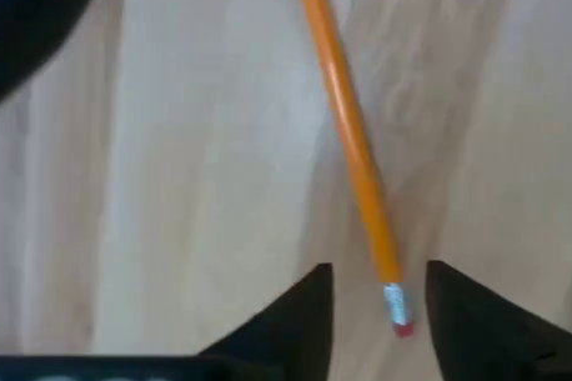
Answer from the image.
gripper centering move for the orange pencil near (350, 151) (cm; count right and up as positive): (-0.9, +2.8)
